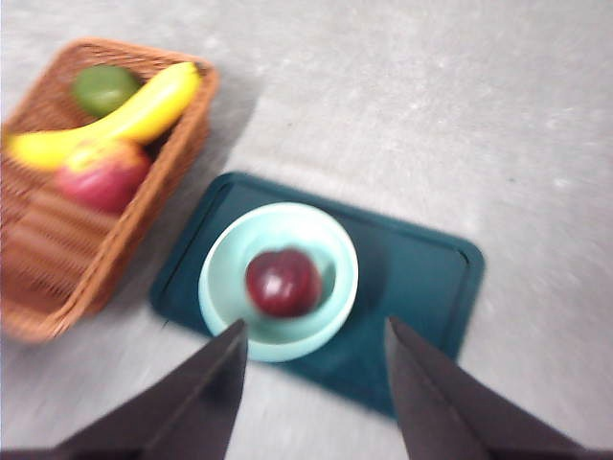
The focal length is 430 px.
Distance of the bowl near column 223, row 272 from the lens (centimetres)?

I'd estimate 35.0 cm.

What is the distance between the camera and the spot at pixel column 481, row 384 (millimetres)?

84 mm, roughly.

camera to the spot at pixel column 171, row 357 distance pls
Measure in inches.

About 14.6 in.

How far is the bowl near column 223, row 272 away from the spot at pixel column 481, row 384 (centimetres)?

28.6 cm

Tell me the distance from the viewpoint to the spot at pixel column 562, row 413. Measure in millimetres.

Around 312 mm.

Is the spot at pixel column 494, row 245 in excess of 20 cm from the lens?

yes

